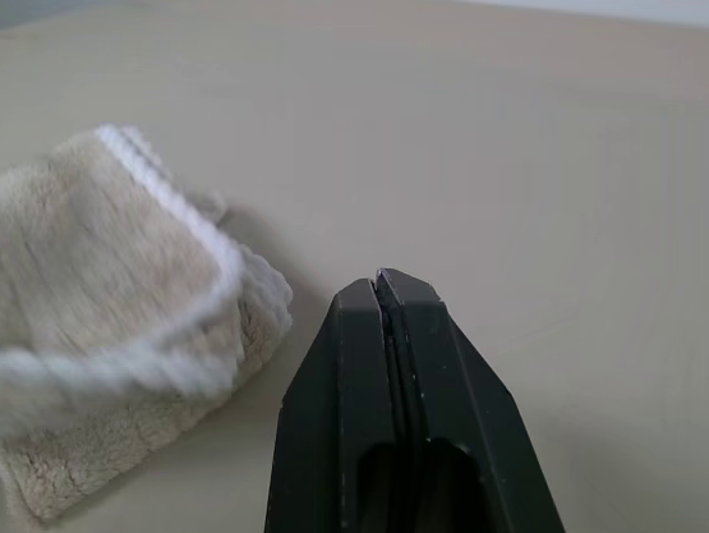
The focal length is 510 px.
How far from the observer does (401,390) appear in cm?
6.6

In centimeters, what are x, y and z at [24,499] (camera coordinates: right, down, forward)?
(-10.2, 7.2, 14.9)

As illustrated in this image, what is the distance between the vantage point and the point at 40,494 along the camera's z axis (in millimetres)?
147

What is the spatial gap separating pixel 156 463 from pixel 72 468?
0.026 meters

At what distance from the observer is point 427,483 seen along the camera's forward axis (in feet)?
0.200

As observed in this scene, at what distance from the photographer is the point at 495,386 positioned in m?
0.067

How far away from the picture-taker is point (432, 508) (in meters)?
0.062

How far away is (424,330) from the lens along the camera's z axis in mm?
72

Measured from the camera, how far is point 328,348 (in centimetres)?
7.2

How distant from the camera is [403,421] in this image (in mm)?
63

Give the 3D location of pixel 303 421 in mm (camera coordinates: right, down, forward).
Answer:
(-6, 19, 62)

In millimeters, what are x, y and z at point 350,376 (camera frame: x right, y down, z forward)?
(-1, 14, 65)

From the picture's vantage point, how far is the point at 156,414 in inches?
5.96
